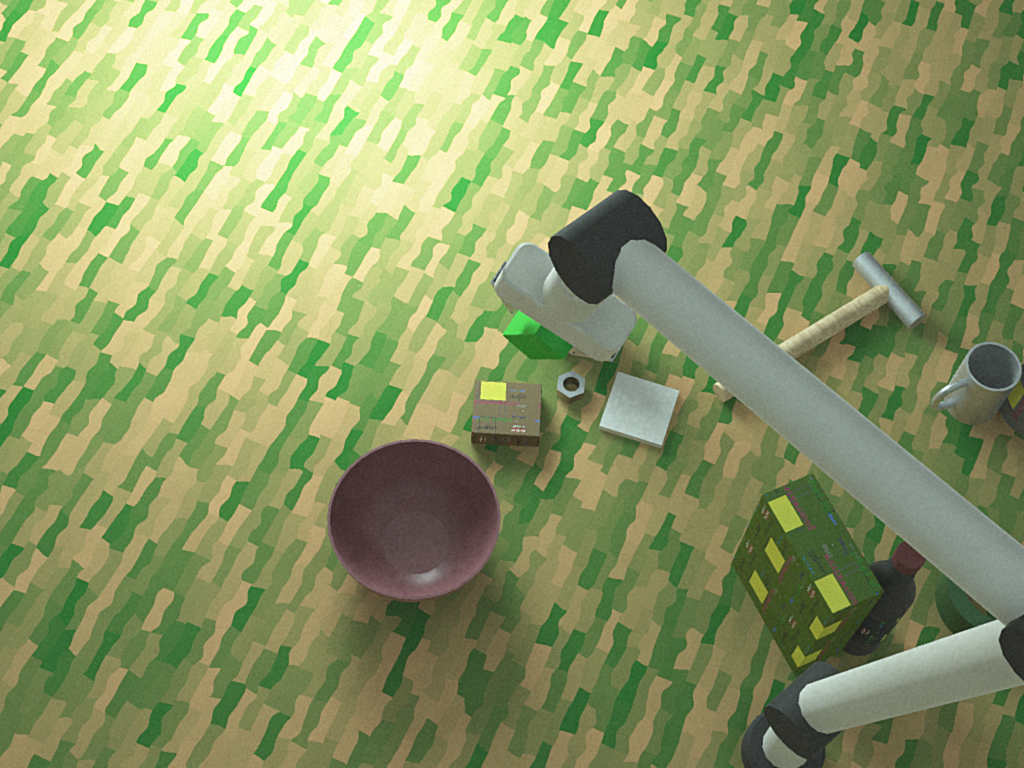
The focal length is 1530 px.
Which of these two is further from the camera: the spot at pixel 628,127, the spot at pixel 762,536?
The spot at pixel 628,127.
What depth would a depth sensor at the camera report for the spot at pixel 745,689?
Around 1.69 m.
What's the distance from my viewpoint to the nut at 568,394?
Around 1.83 m.
Determine whether the hammer at 851,312 is positioned farther from the camera than the box at 805,573.
Yes.
How far back from the lens is the spot at pixel 511,445?
Around 1.82 m.
is the camera less than 0.9 m away from the bowl at 413,520
No.
